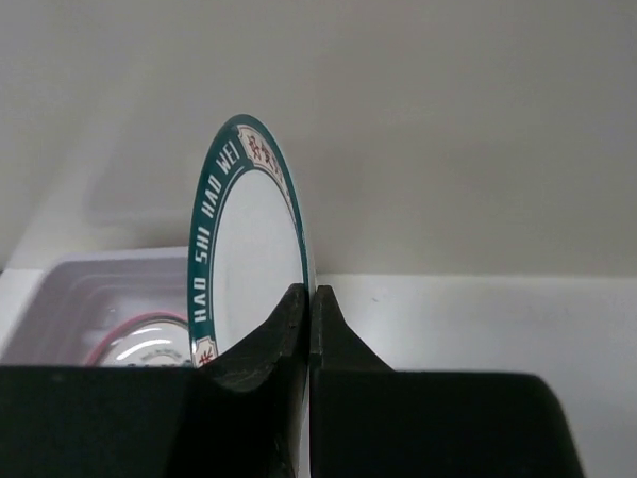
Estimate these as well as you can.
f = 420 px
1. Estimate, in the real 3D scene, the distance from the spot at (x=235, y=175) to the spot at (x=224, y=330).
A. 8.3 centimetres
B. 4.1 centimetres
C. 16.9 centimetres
A
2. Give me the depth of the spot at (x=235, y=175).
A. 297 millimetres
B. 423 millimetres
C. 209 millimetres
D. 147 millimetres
C
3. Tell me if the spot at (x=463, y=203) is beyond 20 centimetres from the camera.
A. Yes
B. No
A
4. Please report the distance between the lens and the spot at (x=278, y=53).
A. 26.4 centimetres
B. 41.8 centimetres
A
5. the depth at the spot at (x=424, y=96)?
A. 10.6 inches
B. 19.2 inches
A
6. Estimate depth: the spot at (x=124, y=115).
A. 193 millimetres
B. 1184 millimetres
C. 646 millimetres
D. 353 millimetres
D
